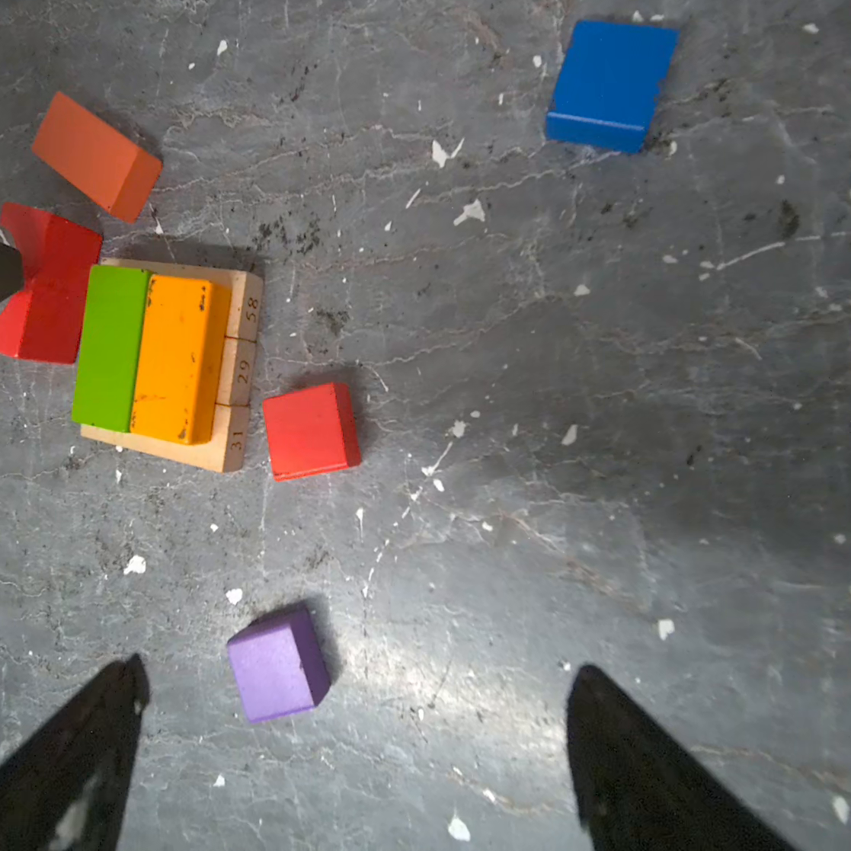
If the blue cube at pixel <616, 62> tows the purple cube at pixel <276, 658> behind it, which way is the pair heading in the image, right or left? Right
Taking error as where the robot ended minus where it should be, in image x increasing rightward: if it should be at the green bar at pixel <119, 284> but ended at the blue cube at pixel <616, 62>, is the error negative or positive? Positive
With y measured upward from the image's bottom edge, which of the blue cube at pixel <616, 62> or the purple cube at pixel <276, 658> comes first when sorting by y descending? The blue cube
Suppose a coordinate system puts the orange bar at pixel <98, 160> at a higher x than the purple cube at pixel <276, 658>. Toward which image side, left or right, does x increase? Left
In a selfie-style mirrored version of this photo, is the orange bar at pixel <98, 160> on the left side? No
